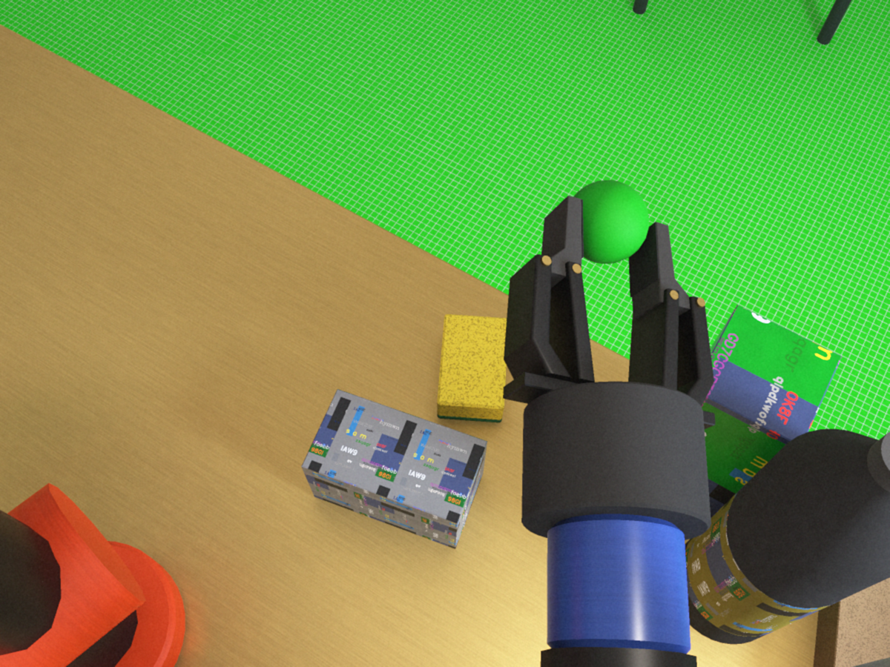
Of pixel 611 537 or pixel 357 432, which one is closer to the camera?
pixel 611 537

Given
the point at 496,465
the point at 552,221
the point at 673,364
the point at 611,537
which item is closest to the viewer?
the point at 611,537

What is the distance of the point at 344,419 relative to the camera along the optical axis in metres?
0.677

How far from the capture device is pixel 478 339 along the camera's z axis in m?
0.760

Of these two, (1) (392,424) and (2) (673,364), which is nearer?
(2) (673,364)

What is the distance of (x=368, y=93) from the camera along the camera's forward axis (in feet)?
5.705

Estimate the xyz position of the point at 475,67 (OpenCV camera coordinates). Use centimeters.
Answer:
(6.0, -53.4, 177.1)

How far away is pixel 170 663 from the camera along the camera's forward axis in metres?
0.656

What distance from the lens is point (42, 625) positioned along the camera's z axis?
0.505m

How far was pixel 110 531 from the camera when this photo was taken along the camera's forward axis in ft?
2.352

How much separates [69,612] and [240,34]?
59.81 inches

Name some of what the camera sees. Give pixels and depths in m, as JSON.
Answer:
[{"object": "ball", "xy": [612, 221], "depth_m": 0.401}, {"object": "sponge", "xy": [472, 368], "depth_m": 0.747}]

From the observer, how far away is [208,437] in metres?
0.754

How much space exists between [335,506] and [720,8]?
154.6cm

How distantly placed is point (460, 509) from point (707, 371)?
29.5 centimetres

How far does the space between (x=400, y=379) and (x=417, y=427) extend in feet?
0.368

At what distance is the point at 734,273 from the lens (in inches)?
61.17

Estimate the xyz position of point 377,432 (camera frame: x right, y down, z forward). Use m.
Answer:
(-0.052, 0.075, 0.672)
